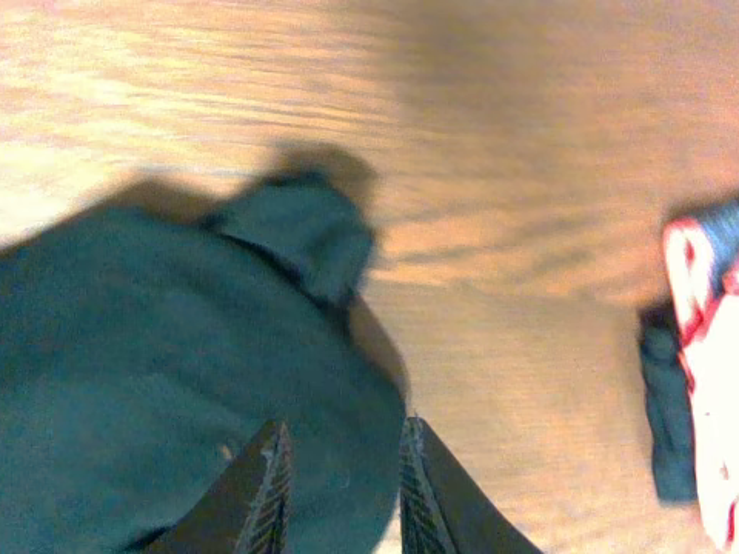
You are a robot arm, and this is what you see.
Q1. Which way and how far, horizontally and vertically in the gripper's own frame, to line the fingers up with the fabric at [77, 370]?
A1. 5.2 inches to the left, 2.9 inches down

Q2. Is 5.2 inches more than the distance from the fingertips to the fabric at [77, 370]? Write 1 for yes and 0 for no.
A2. 0

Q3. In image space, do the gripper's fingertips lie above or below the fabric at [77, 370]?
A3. below

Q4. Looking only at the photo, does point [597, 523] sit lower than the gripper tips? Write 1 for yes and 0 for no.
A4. 1

